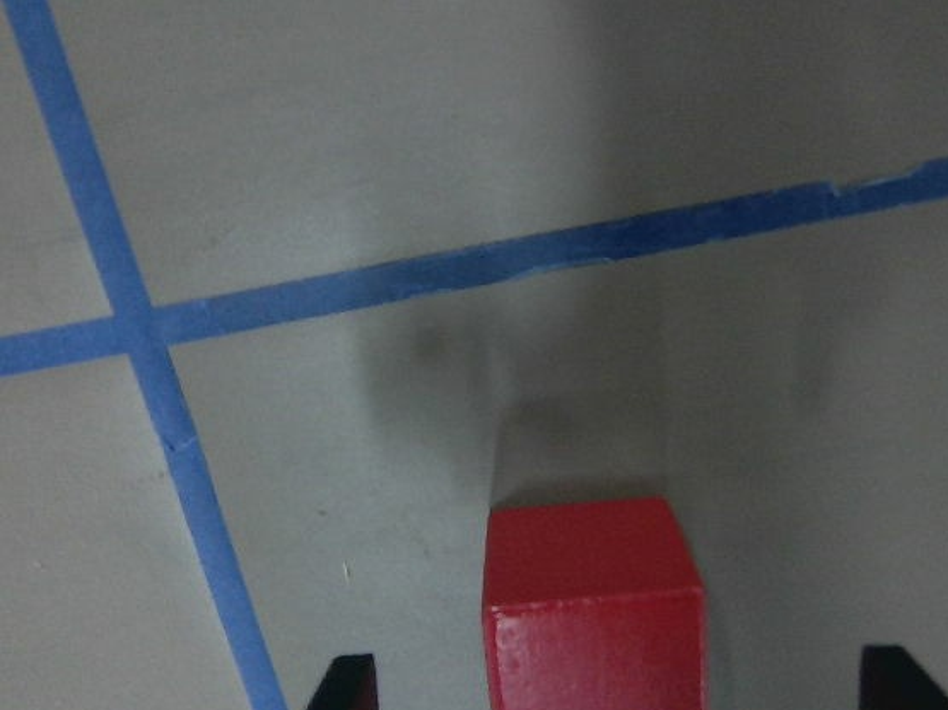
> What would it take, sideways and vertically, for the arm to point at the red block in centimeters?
0.3 cm left, 0.9 cm up
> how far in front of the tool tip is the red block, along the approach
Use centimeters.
approximately 1.2 cm
